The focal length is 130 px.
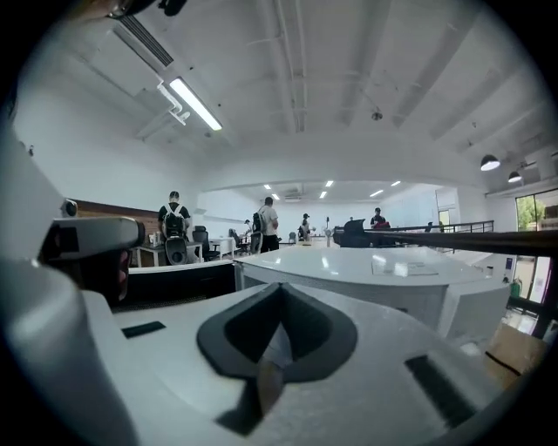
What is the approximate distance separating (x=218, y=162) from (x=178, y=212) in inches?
81.68

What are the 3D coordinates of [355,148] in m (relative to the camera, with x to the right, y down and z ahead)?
(1.794, -1.706, 2.661)

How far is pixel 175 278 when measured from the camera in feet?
0.582

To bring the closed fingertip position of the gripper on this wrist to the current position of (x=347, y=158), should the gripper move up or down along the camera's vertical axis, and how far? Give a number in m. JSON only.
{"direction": "up", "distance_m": 1.497}

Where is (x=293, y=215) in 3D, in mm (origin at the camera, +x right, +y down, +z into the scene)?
(577, -187, 5640)

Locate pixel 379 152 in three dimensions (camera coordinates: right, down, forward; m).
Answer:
(2.418, -1.630, 2.534)

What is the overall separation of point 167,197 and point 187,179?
75.3 centimetres

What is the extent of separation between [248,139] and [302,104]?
1.692 m

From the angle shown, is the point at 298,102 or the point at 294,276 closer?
the point at 294,276

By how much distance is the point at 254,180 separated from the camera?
3.114 metres

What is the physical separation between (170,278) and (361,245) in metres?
1.537

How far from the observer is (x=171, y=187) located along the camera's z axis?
251.5 cm

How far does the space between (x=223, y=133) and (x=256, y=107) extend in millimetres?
1046

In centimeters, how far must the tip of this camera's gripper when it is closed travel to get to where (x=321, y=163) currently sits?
318.9

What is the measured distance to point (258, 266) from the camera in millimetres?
232

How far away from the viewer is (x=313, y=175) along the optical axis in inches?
112.77

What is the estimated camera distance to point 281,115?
2.423 metres

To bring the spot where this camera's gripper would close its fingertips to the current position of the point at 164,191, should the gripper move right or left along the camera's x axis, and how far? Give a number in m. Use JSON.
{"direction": "left", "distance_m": 2.585}

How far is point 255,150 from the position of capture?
3118 mm

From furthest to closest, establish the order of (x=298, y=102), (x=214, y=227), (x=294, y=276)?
1. (x=214, y=227)
2. (x=298, y=102)
3. (x=294, y=276)

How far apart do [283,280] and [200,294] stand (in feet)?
0.544

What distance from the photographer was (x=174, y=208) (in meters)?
1.798

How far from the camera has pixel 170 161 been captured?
7.901ft

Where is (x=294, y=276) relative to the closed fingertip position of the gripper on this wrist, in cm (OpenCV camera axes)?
(2.8, 3.1, 7.8)

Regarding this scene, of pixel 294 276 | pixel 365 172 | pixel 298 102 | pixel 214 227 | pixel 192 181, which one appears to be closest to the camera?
pixel 294 276

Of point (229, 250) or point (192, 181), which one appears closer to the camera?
point (192, 181)

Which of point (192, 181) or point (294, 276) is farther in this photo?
point (192, 181)
